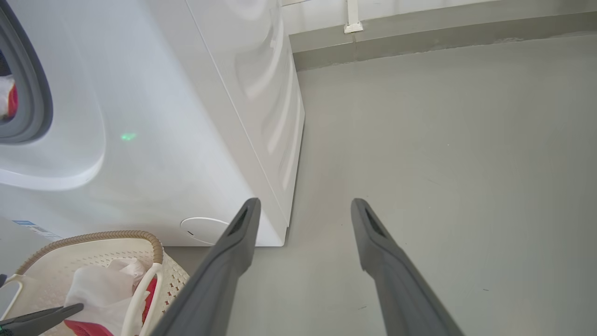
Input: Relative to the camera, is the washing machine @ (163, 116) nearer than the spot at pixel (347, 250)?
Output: Yes.
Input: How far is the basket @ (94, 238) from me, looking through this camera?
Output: Approximately 36.1 cm.
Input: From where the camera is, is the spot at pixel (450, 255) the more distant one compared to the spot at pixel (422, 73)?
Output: No.
